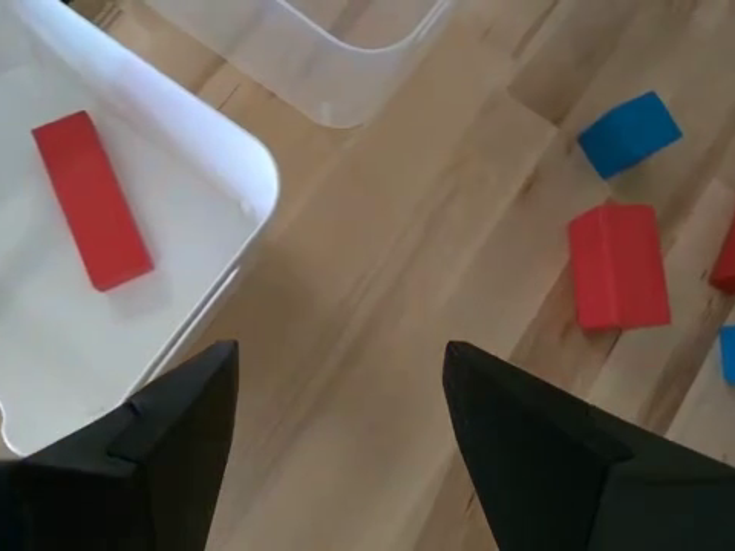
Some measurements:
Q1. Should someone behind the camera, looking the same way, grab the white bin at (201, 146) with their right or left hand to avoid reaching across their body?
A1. Left.

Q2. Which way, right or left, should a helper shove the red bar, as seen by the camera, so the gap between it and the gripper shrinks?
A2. Right.

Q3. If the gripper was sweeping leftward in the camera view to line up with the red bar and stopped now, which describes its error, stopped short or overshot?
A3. Stopped short.

